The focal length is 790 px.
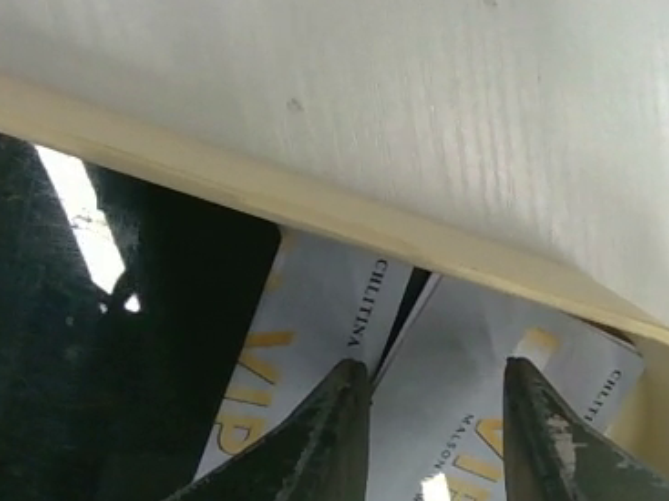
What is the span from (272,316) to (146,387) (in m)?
0.026

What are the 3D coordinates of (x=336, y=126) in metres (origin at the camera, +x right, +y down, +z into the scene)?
(0.001, -0.023, 0.152)

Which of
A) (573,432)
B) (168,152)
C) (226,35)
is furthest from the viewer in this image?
(226,35)

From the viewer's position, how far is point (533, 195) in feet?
0.529

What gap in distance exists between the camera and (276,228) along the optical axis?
142 mm

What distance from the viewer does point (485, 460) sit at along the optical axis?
15.6 centimetres

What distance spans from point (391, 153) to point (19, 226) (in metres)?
0.066

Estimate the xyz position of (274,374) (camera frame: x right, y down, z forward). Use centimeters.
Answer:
(-1.1, 2.3, 14.9)

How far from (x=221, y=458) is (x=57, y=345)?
0.118 feet

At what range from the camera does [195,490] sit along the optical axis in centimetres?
8.7

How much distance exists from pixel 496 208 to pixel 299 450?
81 mm

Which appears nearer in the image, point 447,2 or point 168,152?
point 168,152

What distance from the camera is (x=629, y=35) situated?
155 mm

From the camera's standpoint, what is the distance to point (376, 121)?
153mm

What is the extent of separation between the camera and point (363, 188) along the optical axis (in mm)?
156

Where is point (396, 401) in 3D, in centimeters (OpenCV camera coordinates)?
(1.2, 2.9, 15.2)

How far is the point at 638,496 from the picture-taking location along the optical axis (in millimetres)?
77

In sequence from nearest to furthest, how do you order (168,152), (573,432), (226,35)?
(573,432), (168,152), (226,35)

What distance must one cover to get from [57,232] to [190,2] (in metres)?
0.045

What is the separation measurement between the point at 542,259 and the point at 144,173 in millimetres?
85

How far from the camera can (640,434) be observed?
159 mm

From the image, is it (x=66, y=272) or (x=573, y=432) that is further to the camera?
(x=66, y=272)

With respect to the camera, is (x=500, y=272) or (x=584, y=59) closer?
(x=500, y=272)
